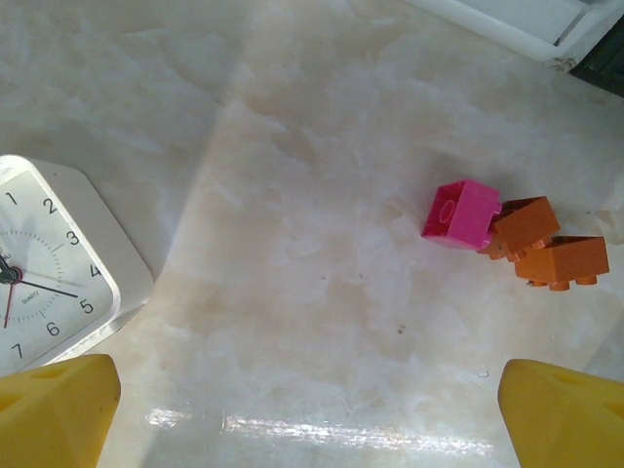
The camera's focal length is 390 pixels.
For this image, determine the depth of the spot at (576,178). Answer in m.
0.228

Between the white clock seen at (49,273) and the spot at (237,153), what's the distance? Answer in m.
0.107

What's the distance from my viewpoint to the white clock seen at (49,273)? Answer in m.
0.171

